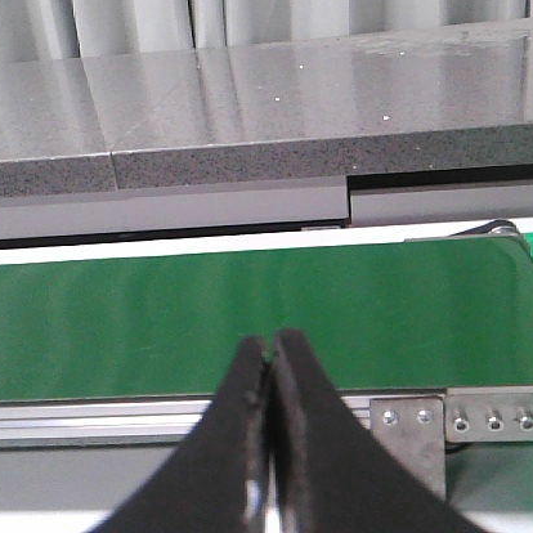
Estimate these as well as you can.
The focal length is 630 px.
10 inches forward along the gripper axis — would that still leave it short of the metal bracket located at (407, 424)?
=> no
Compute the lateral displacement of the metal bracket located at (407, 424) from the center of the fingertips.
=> right 6.2 centimetres
